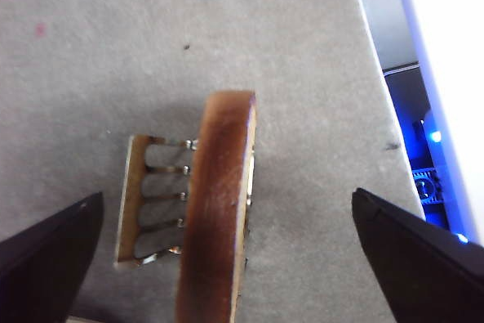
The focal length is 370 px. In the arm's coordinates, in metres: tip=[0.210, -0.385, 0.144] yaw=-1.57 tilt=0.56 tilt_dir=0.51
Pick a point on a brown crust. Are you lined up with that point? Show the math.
Brown crust: pixel (223, 135)
Going straight down, the gripper lands at: (284, 188)
Offset right in the image ≈ 0.000 m
Offset up in the image ≈ 0.024 m
Image right, in the arm's axes = (cos(yaw), sin(yaw)) = (cos(-1.57), sin(-1.57)) = (0.001, -1.000)
Image up, in the arm's axes = (-sin(yaw), cos(yaw)) = (1.000, 0.001)
Move = offset right · image right + offset up · image up = 0.000 · (0.001, -1.000) + 0.024 · (1.000, 0.001) = (0.024, 0.000) m
New position = tip + move = (0.210, -0.385) + (0.024, 0.000) = (0.234, -0.385) m
Length of the move = √(0.024² + 0.000²) = 0.024 m
Lined up (within 0.02 m)? 0.024 ≥ 0.02, so no
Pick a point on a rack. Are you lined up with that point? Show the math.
Rack: pixel (137, 200)
Going straight down, the gripper lands at: (284, 188)
Offset right in the image ≈ -0.082 m
Offset up in the image ≈ -0.006 m
Image right, in the arm's axes = (cos(yaw), sin(yaw)) = (cos(-1.57), sin(-1.57)) = (0.001, -1.000)
Image up, in the arm's axes = (-sin(yaw), cos(yaw)) = (1.000, 0.001)
Move = offset right · image right + offset up · image up = -0.082 · (0.001, -1.000) + (-0.006) · (1.000, 0.001) = (-0.006, 0.082) m
New position = tip + move = (0.210, -0.385) + (-0.006, 0.082) = (0.204, -0.303) m
Length of the move = √((-0.006)² + 0.082²) = 0.082 m
Lined up (within 0.02 m)? 0.082 ≥ 0.02, so no
